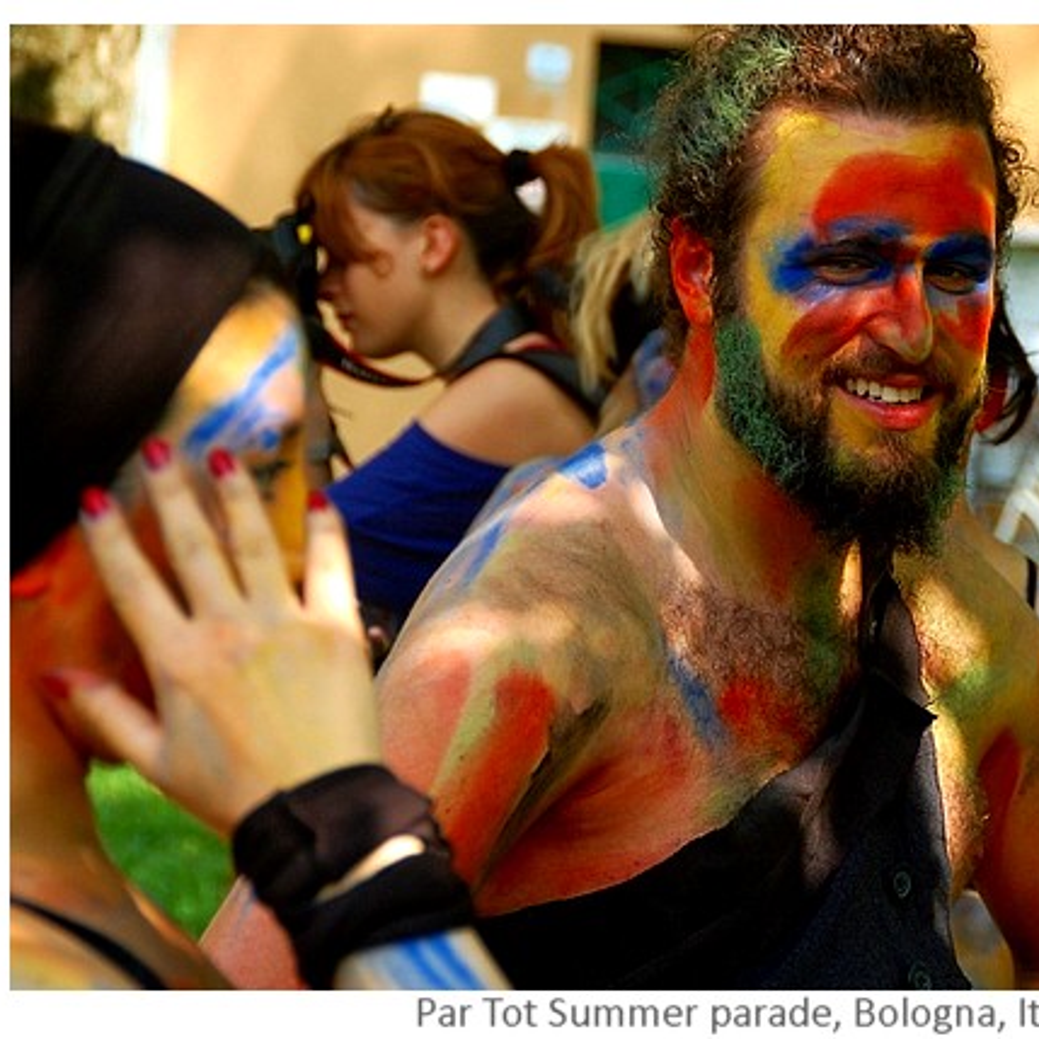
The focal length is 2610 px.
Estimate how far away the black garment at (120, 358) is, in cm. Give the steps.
Opposite edges: (12, 120), (12, 576)
Actual span ≈ 31.7 cm
Span in the image = 576 - 120 = 456 px
Depth = focal length · actual span / span in the image = 2610 · 31.7 / 456 = 181.4 cm
